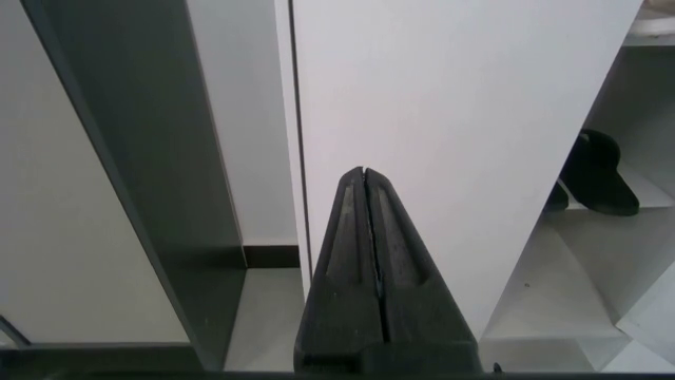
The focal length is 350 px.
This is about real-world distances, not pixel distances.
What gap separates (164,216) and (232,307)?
33.1 cm

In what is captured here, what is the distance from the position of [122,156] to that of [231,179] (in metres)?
0.325

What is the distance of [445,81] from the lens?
0.922ft

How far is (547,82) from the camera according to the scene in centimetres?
28.0

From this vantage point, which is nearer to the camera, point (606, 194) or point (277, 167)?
point (606, 194)

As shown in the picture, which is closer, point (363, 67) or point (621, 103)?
point (363, 67)

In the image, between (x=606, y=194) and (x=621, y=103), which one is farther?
(x=621, y=103)

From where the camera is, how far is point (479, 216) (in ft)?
1.207

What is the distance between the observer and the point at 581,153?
0.513 m

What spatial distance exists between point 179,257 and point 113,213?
121 mm

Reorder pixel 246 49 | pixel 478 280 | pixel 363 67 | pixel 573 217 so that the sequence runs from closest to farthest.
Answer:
pixel 363 67, pixel 478 280, pixel 246 49, pixel 573 217

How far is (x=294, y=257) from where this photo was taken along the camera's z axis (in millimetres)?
790

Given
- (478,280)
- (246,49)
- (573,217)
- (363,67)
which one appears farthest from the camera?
(573,217)

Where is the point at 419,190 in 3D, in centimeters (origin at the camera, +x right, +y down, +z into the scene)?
(8.6, -0.5, 34.8)

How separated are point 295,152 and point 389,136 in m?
0.085

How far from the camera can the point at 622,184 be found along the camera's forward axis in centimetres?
46.0

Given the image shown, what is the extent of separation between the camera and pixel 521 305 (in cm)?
57.6

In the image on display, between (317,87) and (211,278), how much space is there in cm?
41.9

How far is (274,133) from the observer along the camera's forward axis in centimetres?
61.4

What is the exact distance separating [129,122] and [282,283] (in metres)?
0.507

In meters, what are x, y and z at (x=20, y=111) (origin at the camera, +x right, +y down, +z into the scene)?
(-0.261, -0.071, 0.302)

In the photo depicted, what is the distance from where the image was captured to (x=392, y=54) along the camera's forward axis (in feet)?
0.882

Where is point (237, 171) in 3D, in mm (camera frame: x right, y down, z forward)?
(-175, -44, 666)
